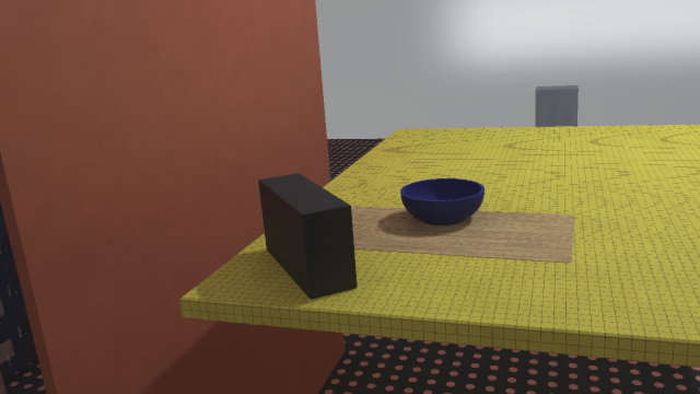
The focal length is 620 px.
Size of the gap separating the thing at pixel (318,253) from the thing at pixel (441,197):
16.3 centimetres
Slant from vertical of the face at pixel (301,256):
0 degrees
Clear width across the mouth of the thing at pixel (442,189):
12.6 centimetres
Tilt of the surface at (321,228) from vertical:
0 degrees
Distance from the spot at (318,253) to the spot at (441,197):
37.7 centimetres
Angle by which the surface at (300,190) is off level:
0 degrees
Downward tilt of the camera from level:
16 degrees
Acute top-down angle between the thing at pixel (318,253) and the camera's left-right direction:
67 degrees
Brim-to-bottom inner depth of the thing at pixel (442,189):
4.2 centimetres
